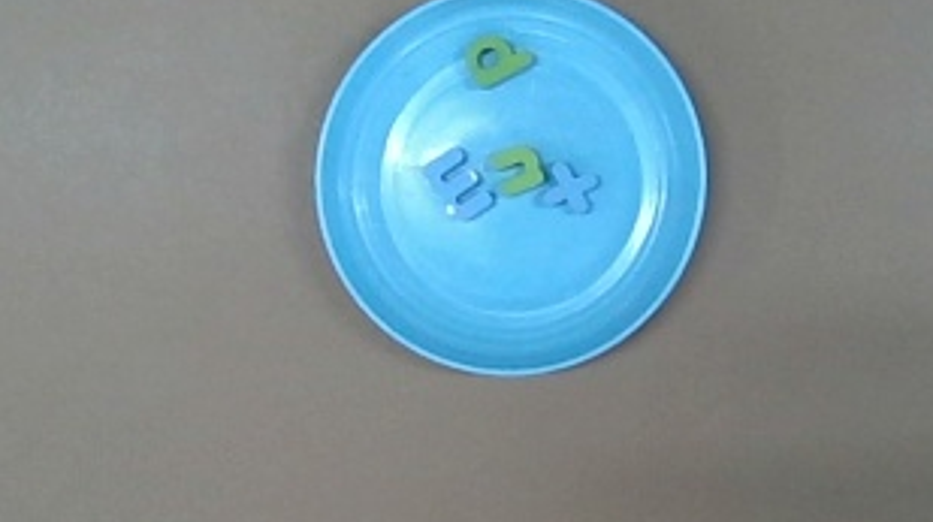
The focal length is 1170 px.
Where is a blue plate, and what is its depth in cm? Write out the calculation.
Location: (511, 140)
Endpoints: (318, 178), (705, 178)
Span in the image = 705 − 318 = 387 px
True span ≈ 19.8 cm
Depth = focal length × true span / span in the image = 1170 × 19.8 / 387 = 59.9 cm
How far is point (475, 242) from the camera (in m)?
0.62
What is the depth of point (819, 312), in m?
0.62
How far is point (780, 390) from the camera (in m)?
0.63
